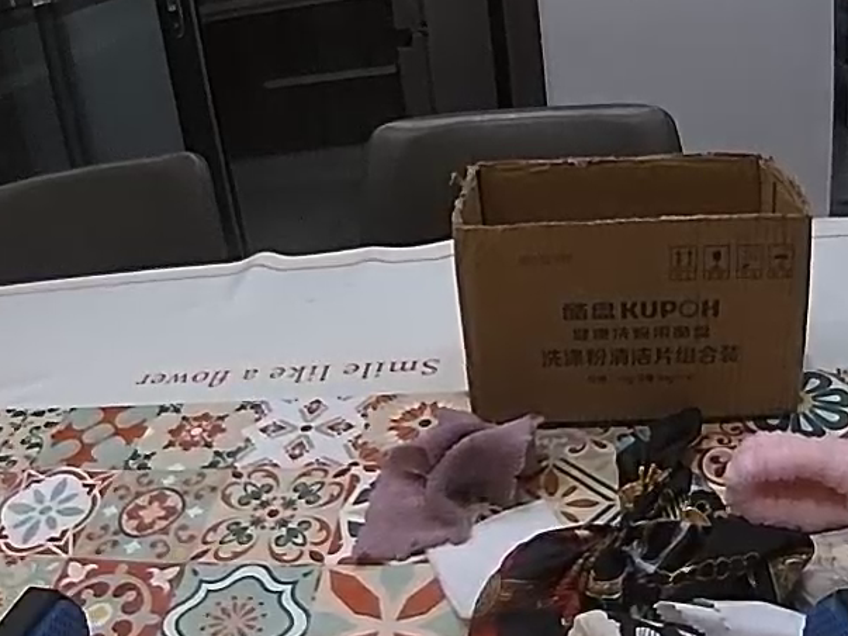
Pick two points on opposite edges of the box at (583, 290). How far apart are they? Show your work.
Actual size ≈ 22.7 cm
Edges: (459, 294), (808, 283)
Size in the image = sqrt((808 - 459)^2 + (294 - 283)^2) = 349 px
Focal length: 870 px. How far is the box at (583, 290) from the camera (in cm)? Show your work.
Distance = focal length * actual size / size in the image = 870 * 22.7 / 349 = 56.6 cm
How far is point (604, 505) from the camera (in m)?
0.527
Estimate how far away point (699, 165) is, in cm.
63.8
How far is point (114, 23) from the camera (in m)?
1.742
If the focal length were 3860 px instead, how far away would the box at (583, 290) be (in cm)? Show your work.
Distance = focal length * actual size / size in the image = 3860 * 22.7 / 349 = 251.1 cm
